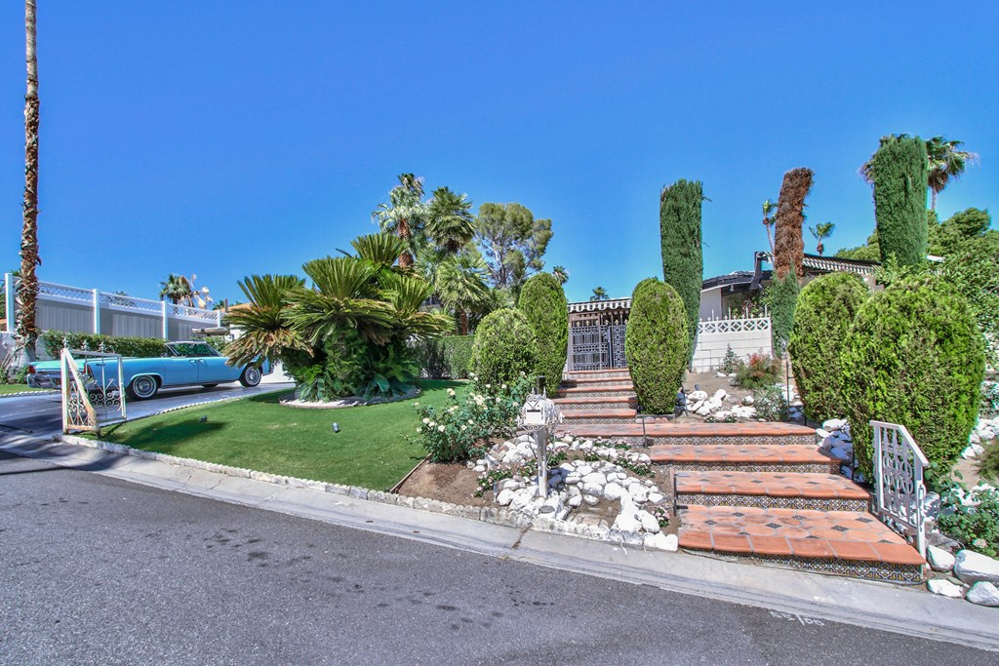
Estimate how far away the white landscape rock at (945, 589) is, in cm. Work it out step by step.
Opposite edges: (926, 583), (964, 593)
Real size ≈ 26.3 cm
Apparent size = sqrt((964 - 926)^2 + (593 - 583)^2) = 39 px
Focal length ≈ 500 px
Depth = focal length * real size / apparent size = 500 * 26.3 / 39 = 337.2 cm
